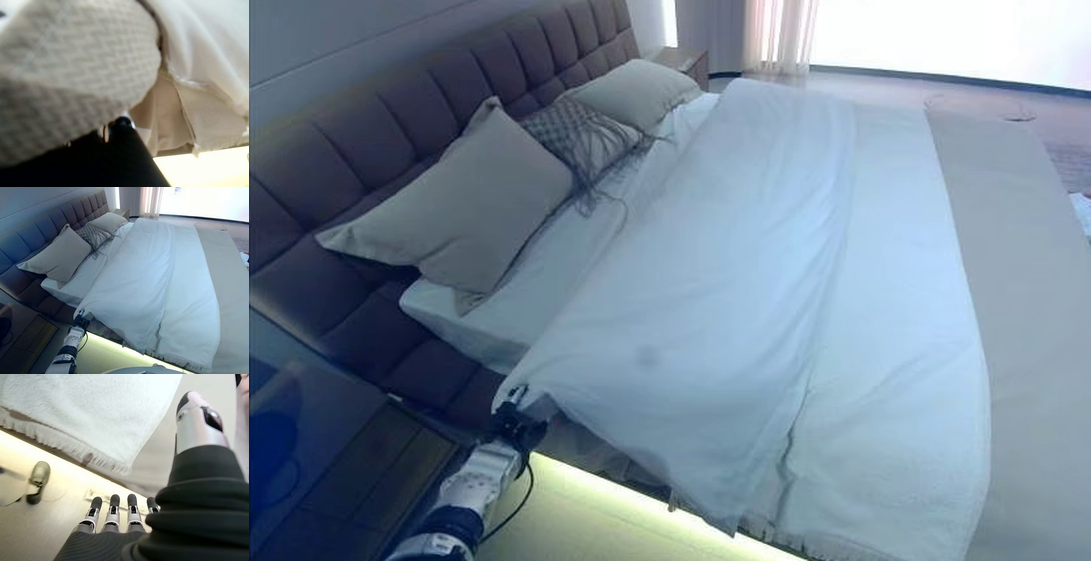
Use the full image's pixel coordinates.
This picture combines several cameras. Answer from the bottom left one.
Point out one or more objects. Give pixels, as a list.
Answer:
- fringed woven blanket (78,409)

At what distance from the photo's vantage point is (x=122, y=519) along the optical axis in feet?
1.85

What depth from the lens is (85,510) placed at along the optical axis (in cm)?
52.0
